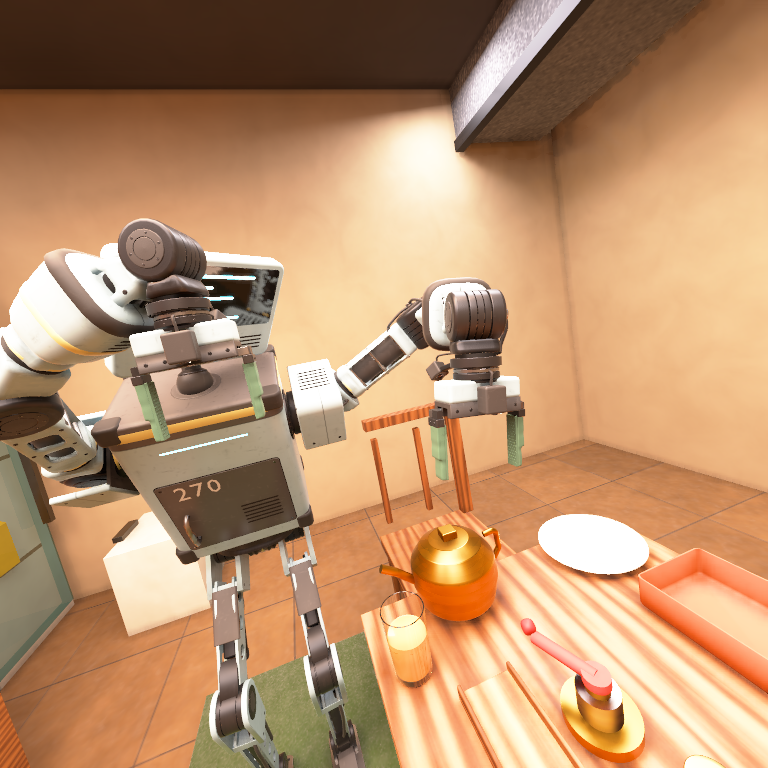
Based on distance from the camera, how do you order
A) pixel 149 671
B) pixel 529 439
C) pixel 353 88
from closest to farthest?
1. pixel 149 671
2. pixel 353 88
3. pixel 529 439

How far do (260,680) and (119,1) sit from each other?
3.028m

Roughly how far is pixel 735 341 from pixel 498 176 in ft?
6.362

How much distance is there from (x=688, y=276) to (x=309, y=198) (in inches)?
97.50

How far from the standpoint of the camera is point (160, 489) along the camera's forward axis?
72.5 cm

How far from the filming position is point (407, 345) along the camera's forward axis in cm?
76.4

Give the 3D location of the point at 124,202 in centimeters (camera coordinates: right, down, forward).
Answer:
(-157.1, -109.9, 204.6)

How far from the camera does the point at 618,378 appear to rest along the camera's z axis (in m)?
2.679

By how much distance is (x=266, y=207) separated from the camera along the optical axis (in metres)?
2.259

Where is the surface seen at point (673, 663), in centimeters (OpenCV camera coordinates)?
(42.1, 40.7, 49.2)

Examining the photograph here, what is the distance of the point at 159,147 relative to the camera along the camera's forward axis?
2.070 metres

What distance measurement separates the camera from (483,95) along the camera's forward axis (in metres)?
2.188

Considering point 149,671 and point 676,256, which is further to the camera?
point 676,256

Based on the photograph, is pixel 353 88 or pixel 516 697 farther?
pixel 353 88

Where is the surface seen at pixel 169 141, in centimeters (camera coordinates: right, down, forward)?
(-132.0, -149.3, 208.1)

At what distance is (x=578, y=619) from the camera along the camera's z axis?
0.587 metres

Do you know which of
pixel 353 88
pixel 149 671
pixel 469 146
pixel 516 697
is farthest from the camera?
pixel 469 146

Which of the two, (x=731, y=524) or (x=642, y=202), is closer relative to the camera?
(x=731, y=524)

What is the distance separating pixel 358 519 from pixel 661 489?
2.013 m

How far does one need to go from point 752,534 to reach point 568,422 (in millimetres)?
1484

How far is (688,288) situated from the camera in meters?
2.094

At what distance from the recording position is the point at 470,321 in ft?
1.432

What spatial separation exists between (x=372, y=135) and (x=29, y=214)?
2.153 metres
